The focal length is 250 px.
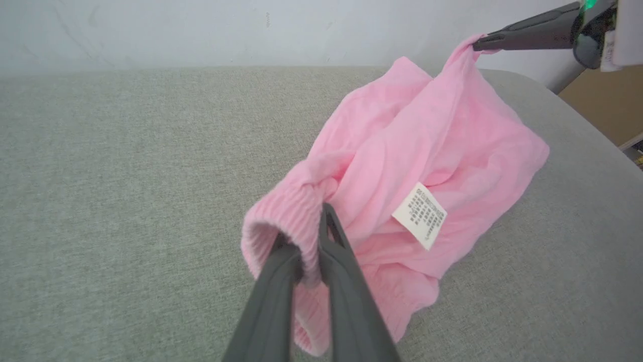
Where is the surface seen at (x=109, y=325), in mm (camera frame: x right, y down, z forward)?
(-102, 65, 114)

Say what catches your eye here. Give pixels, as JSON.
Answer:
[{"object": "waistband", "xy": [296, 211]}]

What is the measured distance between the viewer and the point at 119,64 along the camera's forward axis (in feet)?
1.18

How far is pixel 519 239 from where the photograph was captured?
0.20m

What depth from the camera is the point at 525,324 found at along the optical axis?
16.1 centimetres

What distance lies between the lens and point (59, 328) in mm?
108

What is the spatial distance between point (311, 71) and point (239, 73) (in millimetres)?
87

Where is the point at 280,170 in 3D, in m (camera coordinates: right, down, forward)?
(-0.031, -0.016, 0.189)

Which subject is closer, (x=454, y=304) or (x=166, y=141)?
(x=454, y=304)

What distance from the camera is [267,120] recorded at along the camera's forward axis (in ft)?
0.73

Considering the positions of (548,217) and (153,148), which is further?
(548,217)

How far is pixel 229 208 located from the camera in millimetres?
162

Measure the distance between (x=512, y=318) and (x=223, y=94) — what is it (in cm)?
29.8

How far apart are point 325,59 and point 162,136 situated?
0.38 meters

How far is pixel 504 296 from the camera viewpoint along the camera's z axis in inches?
6.62

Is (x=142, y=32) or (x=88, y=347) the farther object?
(x=142, y=32)

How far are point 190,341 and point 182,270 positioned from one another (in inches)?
1.44

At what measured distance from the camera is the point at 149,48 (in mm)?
357
